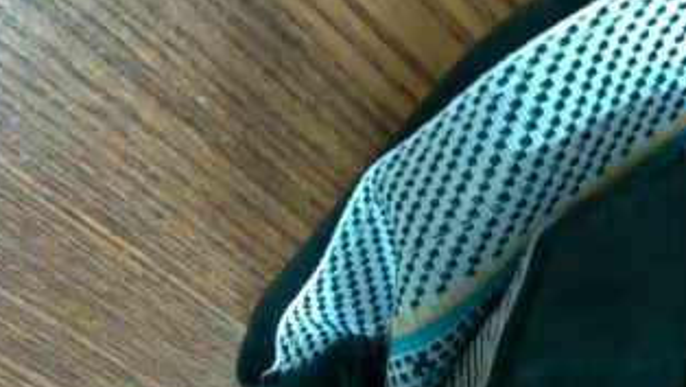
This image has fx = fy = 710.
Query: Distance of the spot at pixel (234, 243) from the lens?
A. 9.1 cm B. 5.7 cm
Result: A
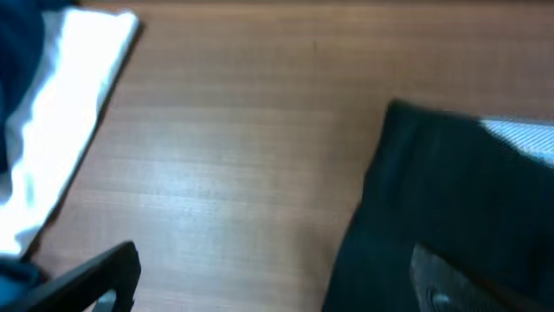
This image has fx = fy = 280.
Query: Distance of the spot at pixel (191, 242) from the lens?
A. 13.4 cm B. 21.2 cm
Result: B
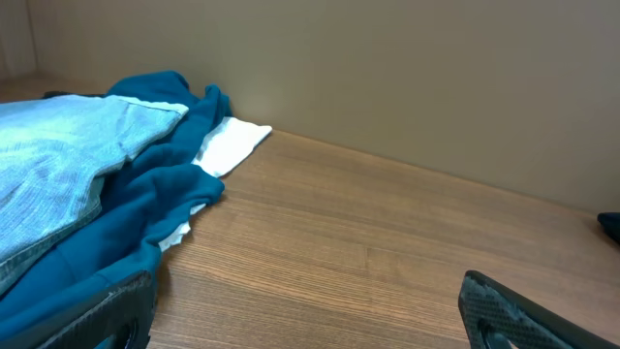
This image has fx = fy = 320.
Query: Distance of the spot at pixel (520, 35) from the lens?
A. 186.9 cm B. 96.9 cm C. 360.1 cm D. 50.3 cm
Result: D
